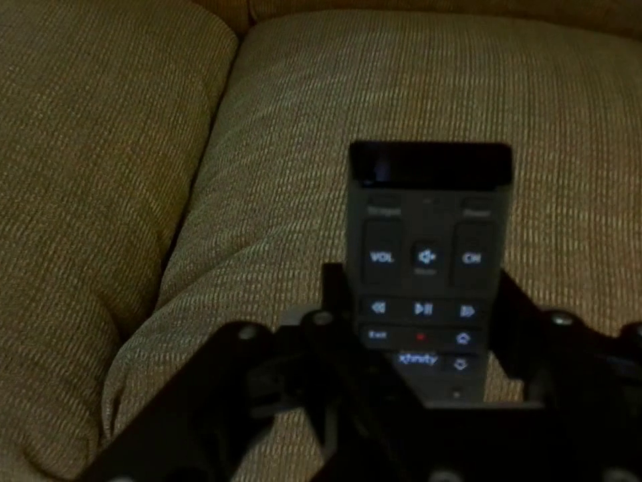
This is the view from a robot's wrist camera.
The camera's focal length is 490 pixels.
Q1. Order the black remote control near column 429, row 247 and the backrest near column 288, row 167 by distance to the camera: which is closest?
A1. Closer: the black remote control

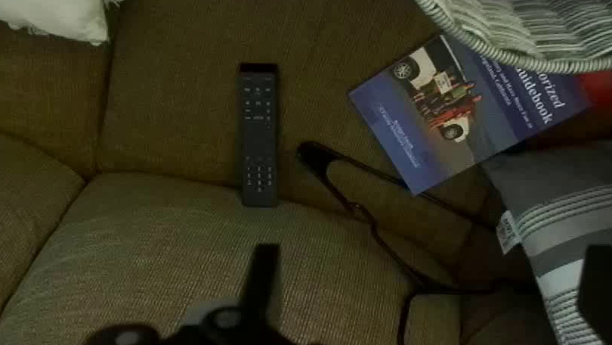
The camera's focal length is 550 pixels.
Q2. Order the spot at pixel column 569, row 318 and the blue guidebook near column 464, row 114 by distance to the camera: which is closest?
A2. Closer: the spot at pixel column 569, row 318

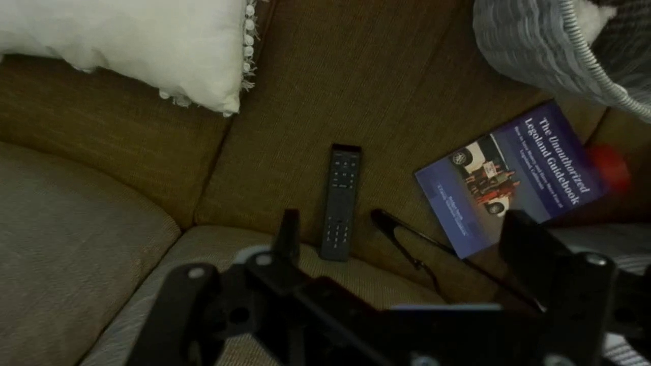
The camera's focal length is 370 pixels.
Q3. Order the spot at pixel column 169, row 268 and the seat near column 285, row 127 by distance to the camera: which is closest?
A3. Closer: the spot at pixel column 169, row 268

